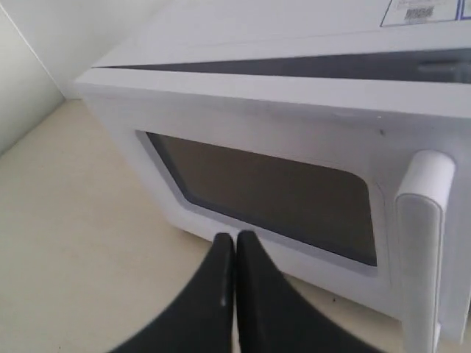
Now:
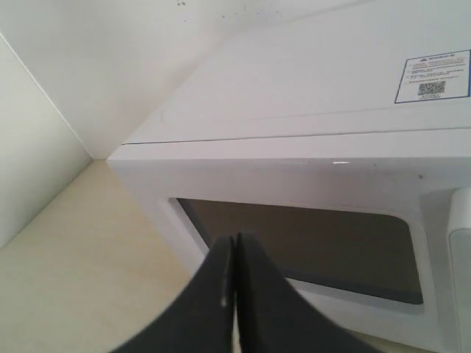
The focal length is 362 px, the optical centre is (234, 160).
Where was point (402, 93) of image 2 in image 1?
[389, 17]
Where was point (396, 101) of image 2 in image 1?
[381, 25]
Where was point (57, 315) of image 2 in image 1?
[23, 250]
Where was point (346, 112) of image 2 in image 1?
[329, 34]
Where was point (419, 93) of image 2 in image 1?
[405, 17]
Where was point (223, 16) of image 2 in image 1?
out of view
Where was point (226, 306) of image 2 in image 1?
on the gripper
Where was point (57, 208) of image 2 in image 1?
[25, 147]
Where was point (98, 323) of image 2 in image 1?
[66, 258]
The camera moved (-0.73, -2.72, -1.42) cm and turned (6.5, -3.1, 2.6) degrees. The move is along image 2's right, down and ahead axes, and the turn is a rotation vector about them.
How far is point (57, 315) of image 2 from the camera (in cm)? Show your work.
Same point in image 1: (23, 250)
Lens distortion: small
With the camera's turn undone = (23, 250) rotated by (-6.5, 3.1, -2.6) degrees = (47, 301)
Disparity in y = 301 - 315 = -14 px
Pixels from centre = 301 - 160 = 141 px
Depth = (focal length * move down - pixels from centre * move ahead) / disparity = (362 * (-2.72) - 141 * (-1.42)) / (-14) = (-984.64 - (-200.22)) / (-14) = -784.42 / (-14) = 56.0 cm
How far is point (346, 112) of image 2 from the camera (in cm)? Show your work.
Same point in image 1: (329, 34)
Lens distortion: small
With the camera's turn undone = (329, 34) rotated by (-6.5, 3.1, -2.6) degrees = (342, 72)
Disparity in y = 72 - 112 = -40 px
Pixels from centre = 72 - 160 = -88 px
Depth = (focal length * move down - pixels from centre * move ahead) / disparity = (362 * (-2.72) - (-88) * (-1.42)) / (-40) = (-984.64 - 124.96) / (-40) = -1109.6 / (-40) = 27.7 cm
